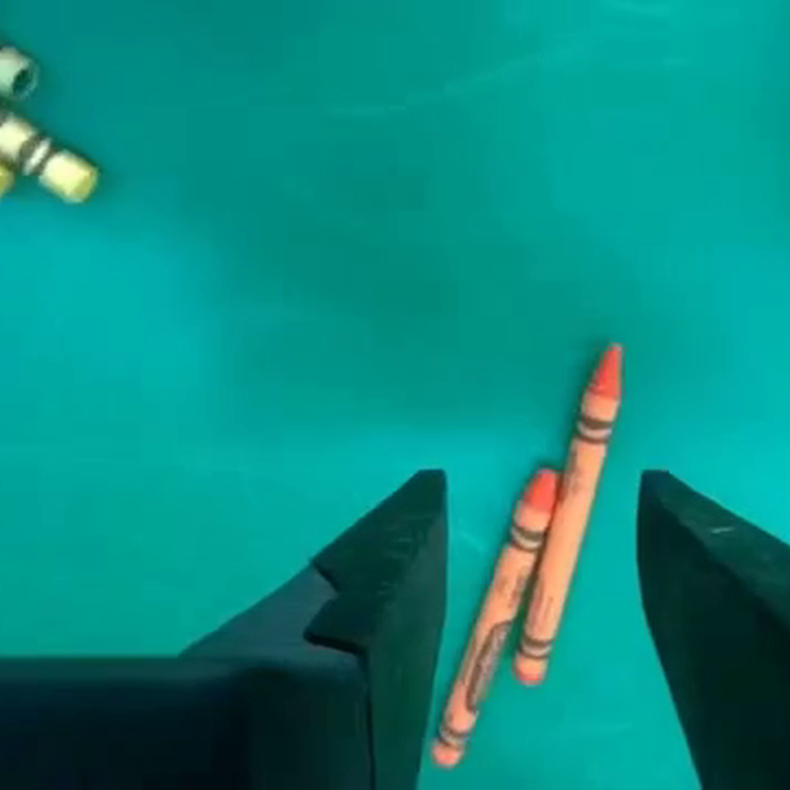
[request] so is the orange-red crayon at (604, 393) left of the tool tip or what
[reply] No.
[request] would 0.2 metres of forward travel leave the gripper short of the orange-red crayon at (604, 393)
[reply] No.
